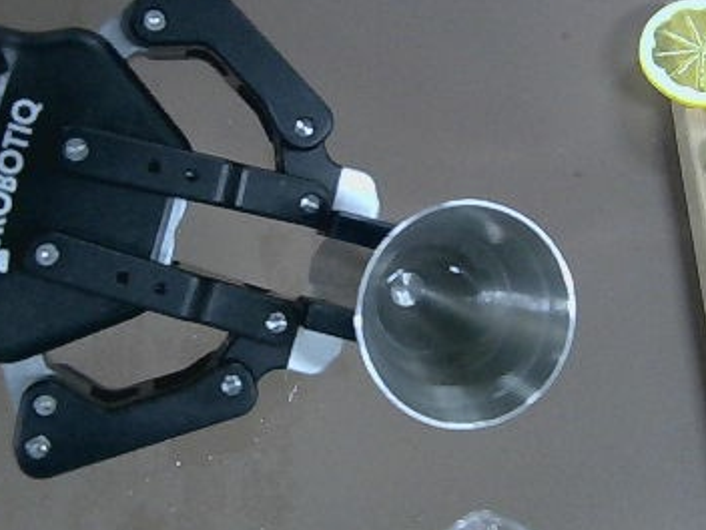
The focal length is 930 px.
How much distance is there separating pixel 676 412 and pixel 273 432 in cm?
19.0

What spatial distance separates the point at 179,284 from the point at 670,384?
29.2cm

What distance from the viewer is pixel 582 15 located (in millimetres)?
477

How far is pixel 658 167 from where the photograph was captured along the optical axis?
0.459 metres

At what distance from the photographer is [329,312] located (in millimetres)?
236

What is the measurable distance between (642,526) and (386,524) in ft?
0.385

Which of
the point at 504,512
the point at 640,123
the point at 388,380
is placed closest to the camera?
the point at 388,380

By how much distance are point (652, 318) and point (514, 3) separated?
0.583 feet

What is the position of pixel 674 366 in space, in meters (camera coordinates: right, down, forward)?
(0.153, 0.048, 0.438)

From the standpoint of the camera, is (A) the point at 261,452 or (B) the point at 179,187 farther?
(A) the point at 261,452

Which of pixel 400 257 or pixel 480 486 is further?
pixel 480 486

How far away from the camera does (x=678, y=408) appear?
43.4 cm

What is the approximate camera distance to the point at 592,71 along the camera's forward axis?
471 millimetres

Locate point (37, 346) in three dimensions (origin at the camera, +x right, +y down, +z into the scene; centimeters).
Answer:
(-7.4, 1.9, 22.2)

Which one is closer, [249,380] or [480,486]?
[249,380]

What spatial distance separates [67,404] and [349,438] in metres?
0.223

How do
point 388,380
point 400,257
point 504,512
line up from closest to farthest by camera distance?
point 388,380
point 400,257
point 504,512

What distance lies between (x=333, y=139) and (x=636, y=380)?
18.9 centimetres

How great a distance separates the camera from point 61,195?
8.61 inches

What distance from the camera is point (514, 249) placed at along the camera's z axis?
0.213m

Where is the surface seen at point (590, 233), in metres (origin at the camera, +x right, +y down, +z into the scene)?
(0.117, -0.015, 0.453)

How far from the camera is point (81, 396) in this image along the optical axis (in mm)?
230

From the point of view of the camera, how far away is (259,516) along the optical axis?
43.1 centimetres
